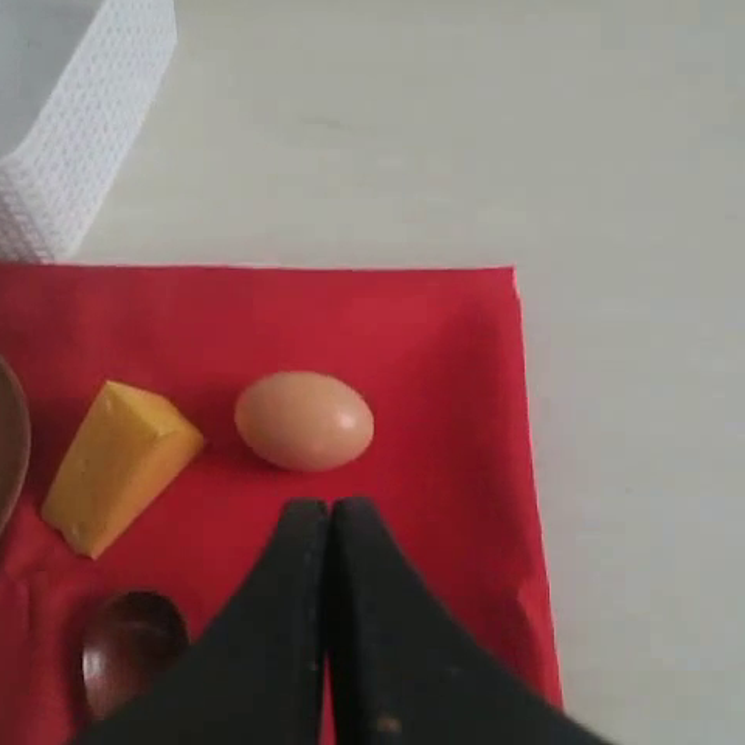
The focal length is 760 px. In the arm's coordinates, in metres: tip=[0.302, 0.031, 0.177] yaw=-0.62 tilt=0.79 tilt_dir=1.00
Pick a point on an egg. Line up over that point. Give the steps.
Egg: pixel (304, 421)
Spot straight below the gripper: (339, 640)
Error right in the picture: about -0.014 m
Error up in the picture: about 0.080 m
Picture right, in the arm's axes = (cos(yaw), sin(yaw)) = (cos(-0.62), sin(-0.62)) = (0.814, -0.581)
Picture up, in the arm's axes = (-sin(yaw), cos(yaw)) = (0.581, 0.814)
Move = error right * picture right + error up * picture up = -0.014 * (0.814, -0.581) + 0.080 * (0.581, 0.814) = (0.035, 0.073) m
Target = tip + move = (0.302, 0.031) + (0.035, 0.073) = (0.337, 0.104) m
Distance to move = sqrt(0.035^2 + 0.073^2) = 0.081 m
Lined up before the move (within 0.02 m)? 0.081 >= 0.02, so no
